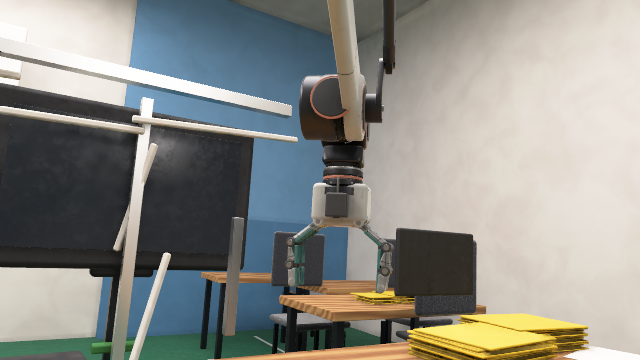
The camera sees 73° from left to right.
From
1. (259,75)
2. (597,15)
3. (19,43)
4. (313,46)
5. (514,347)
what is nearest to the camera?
(514,347)

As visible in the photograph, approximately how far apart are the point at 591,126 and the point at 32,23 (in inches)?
205.80

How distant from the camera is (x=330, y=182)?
66.0 cm

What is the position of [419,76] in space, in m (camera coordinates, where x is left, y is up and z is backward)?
(-1.179, 1.227, -5.143)

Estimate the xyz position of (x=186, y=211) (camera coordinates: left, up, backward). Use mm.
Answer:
(535, -126, -1738)

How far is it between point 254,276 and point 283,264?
34.04 inches

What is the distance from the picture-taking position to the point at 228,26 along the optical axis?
538.8 cm

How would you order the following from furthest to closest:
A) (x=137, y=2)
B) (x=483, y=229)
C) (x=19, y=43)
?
(x=137, y=2)
(x=483, y=229)
(x=19, y=43)

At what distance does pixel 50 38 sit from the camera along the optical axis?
4430 millimetres

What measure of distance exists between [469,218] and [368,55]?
291.7 cm

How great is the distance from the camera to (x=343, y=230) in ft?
19.55

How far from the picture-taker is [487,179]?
414.6cm

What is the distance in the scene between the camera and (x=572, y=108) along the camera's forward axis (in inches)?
138.88

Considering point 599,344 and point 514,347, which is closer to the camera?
point 514,347

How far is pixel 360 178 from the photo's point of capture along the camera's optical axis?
26.36 inches

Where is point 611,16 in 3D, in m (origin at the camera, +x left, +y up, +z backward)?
(-2.253, 1.264, -3.355)

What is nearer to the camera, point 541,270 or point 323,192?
point 323,192

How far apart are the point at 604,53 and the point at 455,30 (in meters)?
1.68

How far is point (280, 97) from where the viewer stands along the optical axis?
5.68 metres

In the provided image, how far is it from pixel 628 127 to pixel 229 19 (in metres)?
4.36

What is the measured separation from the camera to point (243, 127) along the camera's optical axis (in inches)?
211.31

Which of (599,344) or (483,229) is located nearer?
(599,344)

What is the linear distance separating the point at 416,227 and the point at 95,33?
4084mm
